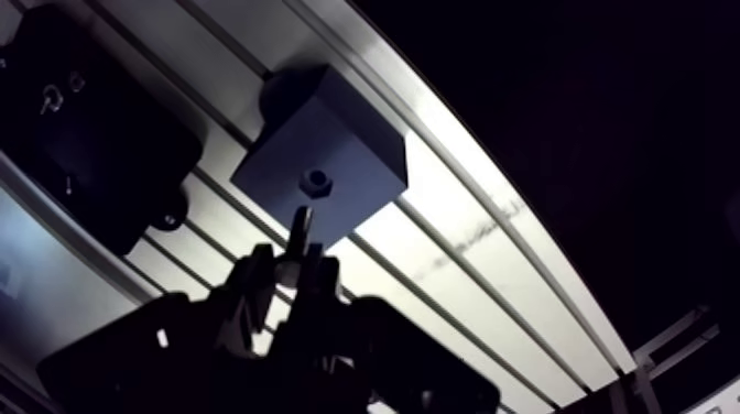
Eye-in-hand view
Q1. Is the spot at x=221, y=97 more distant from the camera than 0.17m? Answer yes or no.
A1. yes

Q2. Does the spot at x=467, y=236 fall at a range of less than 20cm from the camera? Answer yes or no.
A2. no

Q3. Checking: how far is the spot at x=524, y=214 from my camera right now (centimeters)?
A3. about 32.3cm

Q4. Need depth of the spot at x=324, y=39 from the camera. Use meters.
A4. about 0.259m

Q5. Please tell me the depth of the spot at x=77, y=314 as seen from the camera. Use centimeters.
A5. about 42.1cm

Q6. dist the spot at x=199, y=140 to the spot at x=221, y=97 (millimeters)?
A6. about 41mm

